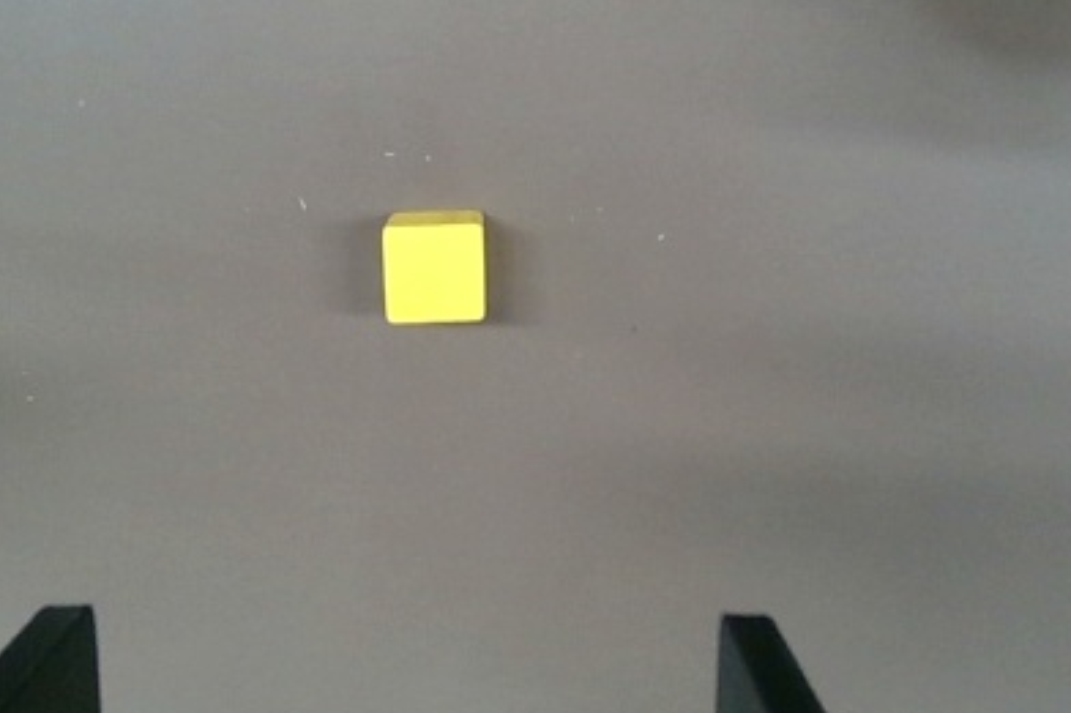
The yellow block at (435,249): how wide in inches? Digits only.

2.0

